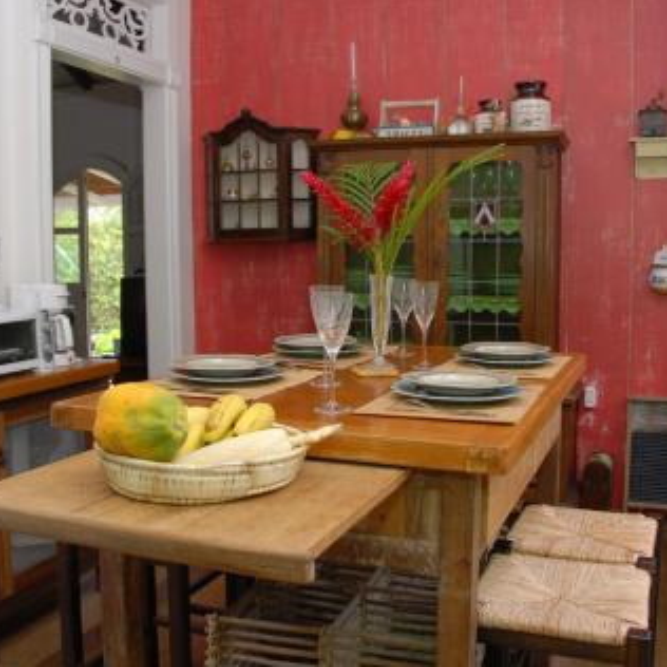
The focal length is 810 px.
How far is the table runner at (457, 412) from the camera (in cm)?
156.9
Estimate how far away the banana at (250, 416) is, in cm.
129.6
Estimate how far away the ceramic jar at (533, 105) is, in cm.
340.4
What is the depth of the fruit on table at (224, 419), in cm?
129.0
